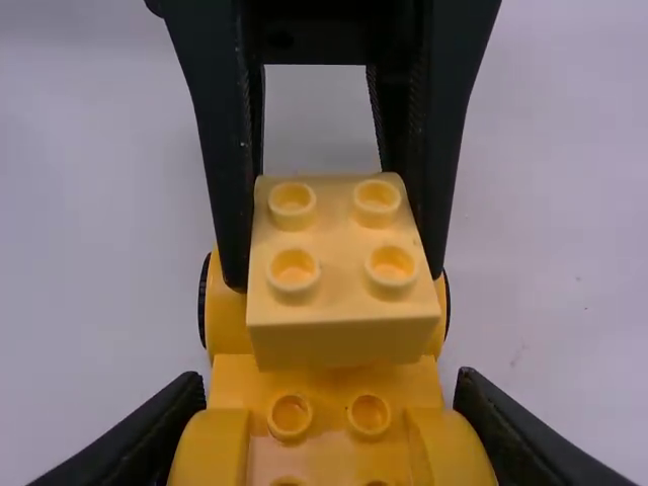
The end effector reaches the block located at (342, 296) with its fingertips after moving 2 mm to the right, 36 mm up and 13 mm back.
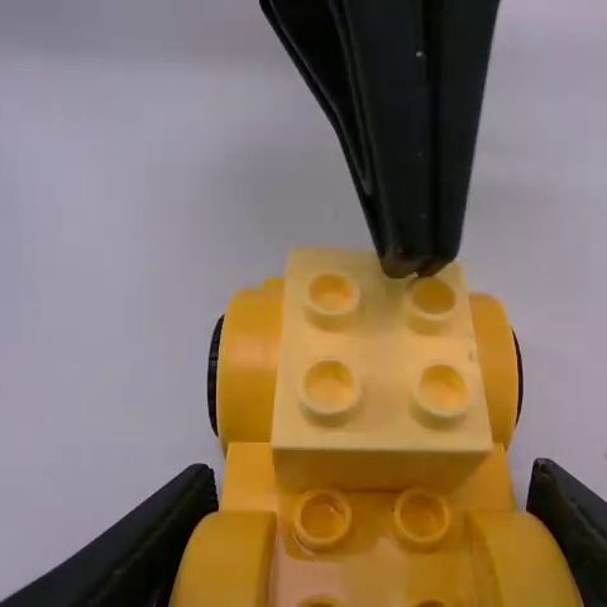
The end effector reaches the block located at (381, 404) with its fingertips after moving 1 mm to the right, 28 mm up and 10 mm back.
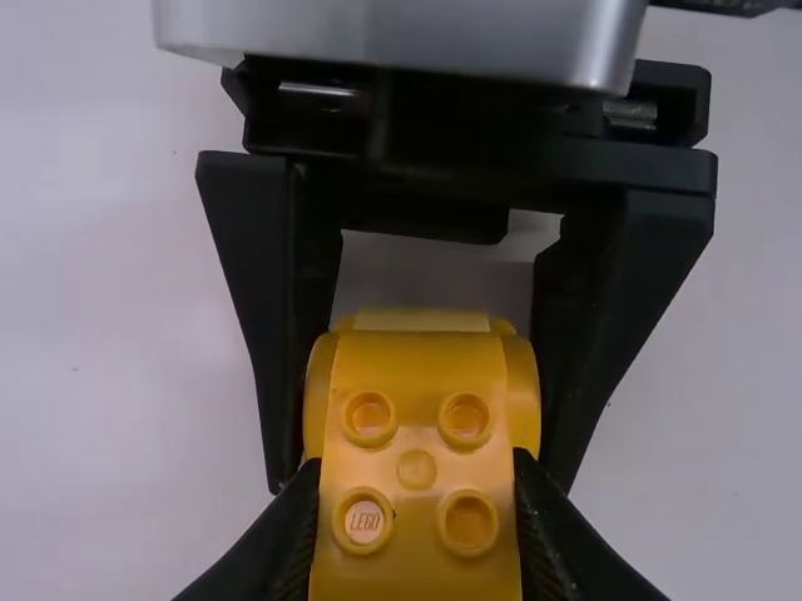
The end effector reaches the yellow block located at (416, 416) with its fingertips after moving 0 mm to the right, 17 mm up and 1 mm back.
